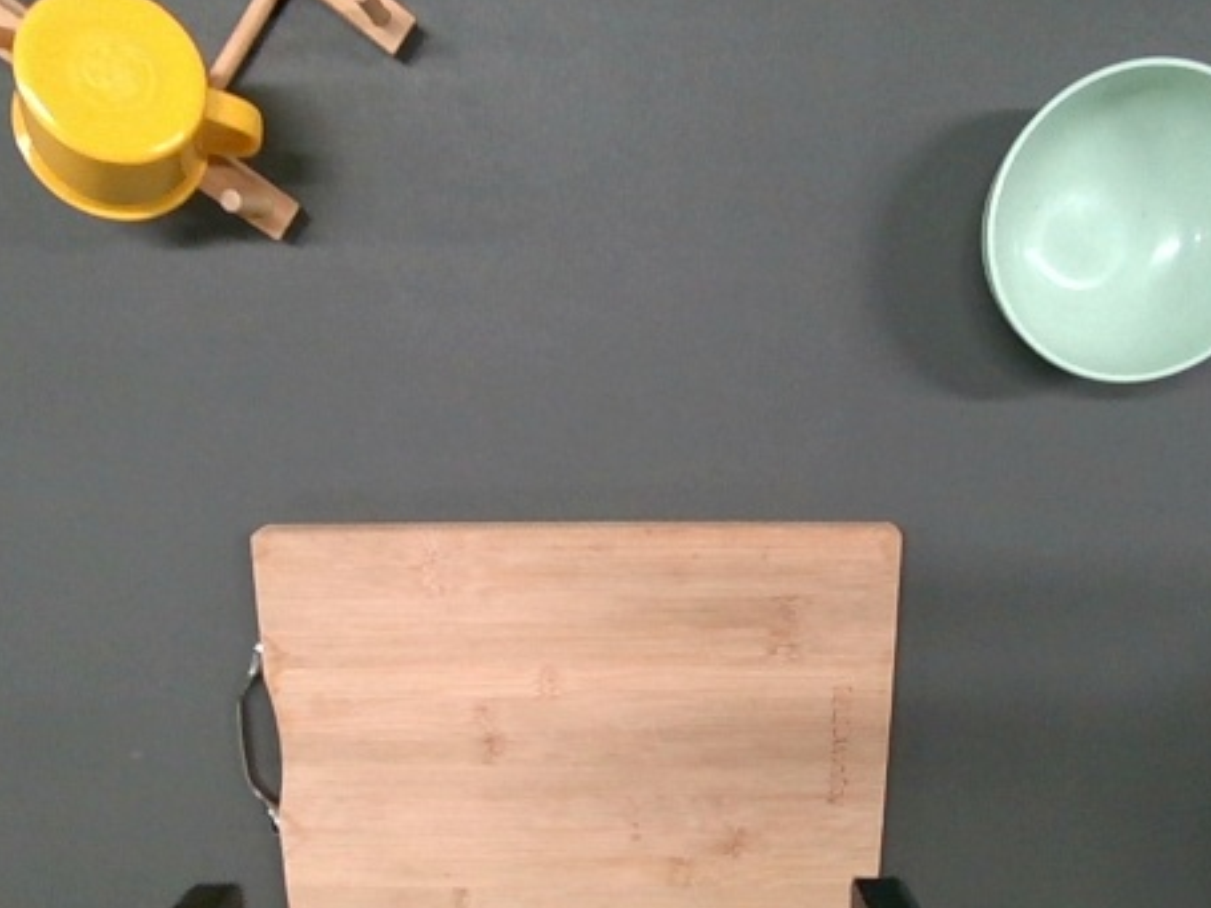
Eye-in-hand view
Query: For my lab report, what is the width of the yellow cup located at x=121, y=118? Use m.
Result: Best guess: 0.090 m.
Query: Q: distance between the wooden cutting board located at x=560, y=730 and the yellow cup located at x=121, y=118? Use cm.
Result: ~34.3 cm
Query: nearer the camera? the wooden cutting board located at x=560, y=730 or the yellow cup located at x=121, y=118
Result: That's the yellow cup.
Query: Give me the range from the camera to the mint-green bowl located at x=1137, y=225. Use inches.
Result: Estimated at 19.0 in.
